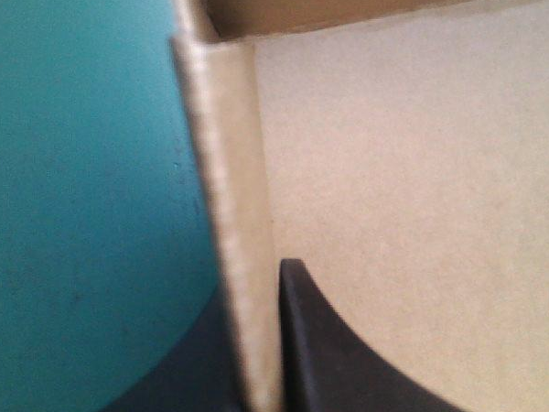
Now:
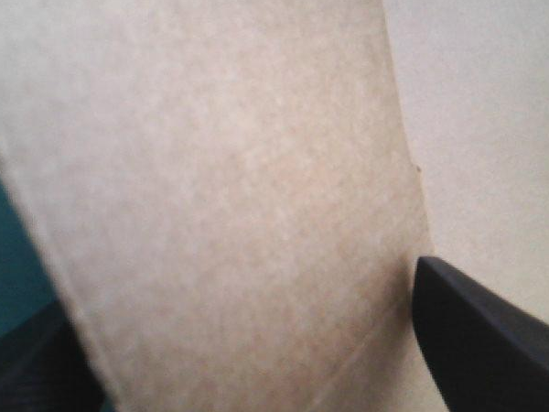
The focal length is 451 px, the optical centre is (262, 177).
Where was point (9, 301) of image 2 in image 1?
[167, 265]
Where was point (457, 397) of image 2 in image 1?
on the gripper
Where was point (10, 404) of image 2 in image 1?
on the gripper
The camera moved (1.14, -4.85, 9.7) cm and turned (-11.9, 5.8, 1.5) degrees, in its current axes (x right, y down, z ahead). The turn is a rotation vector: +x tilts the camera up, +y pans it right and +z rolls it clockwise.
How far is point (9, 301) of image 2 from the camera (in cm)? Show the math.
Match in image 1: (167, 265)
Lens distortion: small
Without the rotation = (167, 265) rotated by (11.9, -5.8, -1.5) degrees = (121, 174)
Parallax in y = 174 − 301 = -127 px
Pixels from centre = 174 − 177 = -3 px
Depth = (focal length × move down − pixels from centre × move ahead) / parallax = (451 × (-4.85) − (-3) × 9.7) / (-127) = (-2187.35 − (-29.1)) / (-127) = -2158.25 / (-127) = 17.0 cm
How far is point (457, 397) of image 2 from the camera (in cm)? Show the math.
Match in image 1: it moves with the camera, so can't triangulate
Estimated depth ≈ 9.8 cm
